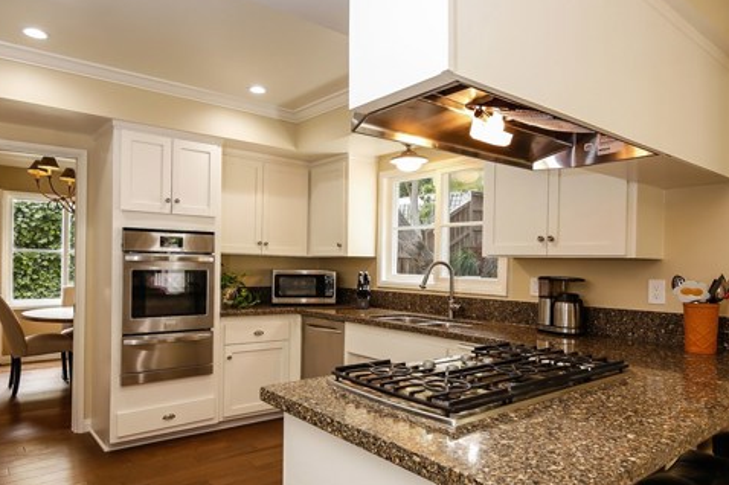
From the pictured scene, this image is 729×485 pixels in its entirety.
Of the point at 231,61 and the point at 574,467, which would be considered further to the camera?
the point at 231,61

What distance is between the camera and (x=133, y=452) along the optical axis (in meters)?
3.27

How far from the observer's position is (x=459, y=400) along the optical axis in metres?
1.18

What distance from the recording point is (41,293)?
20.6ft

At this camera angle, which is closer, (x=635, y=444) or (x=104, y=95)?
(x=635, y=444)

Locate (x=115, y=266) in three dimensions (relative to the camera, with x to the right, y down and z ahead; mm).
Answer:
(-1620, 156, 3288)

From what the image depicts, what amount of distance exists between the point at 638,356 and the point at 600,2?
55.2 inches

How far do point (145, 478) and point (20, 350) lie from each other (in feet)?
7.55

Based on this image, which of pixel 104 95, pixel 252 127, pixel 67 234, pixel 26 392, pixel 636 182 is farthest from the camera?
pixel 67 234

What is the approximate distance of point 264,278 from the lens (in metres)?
4.54

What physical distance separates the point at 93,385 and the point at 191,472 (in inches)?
46.6

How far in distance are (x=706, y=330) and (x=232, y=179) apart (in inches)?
129

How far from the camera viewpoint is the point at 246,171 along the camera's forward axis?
4.15m

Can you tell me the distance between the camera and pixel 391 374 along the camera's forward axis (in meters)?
1.49

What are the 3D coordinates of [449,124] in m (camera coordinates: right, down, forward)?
(0.27, -0.37, 1.60)

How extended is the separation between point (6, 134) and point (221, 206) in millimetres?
1443

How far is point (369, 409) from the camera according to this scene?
4.09 feet

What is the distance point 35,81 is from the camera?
9.86 feet

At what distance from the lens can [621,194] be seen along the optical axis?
7.55 feet

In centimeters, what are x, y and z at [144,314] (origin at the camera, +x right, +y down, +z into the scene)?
(-147, 48, 336)

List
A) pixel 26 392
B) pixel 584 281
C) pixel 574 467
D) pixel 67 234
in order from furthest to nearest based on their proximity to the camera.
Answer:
pixel 67 234
pixel 26 392
pixel 584 281
pixel 574 467

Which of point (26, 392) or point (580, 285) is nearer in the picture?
point (580, 285)

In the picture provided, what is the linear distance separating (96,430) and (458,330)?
2.65 metres
